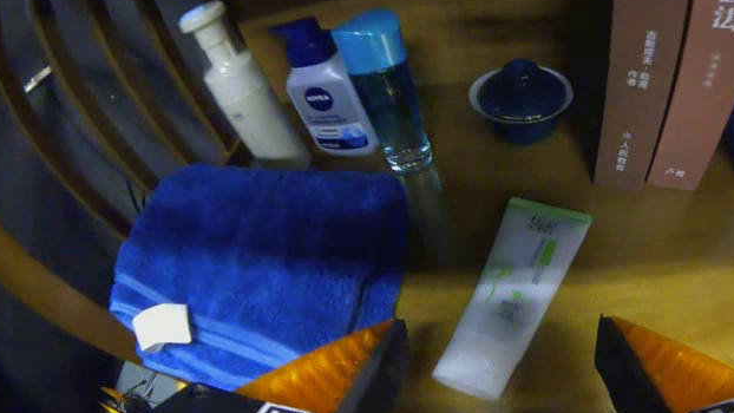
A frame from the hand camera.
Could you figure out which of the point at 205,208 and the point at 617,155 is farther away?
point at 205,208

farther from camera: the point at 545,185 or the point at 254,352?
point at 545,185

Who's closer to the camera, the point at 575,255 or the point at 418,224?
point at 575,255

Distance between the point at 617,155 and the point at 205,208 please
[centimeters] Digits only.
26.6

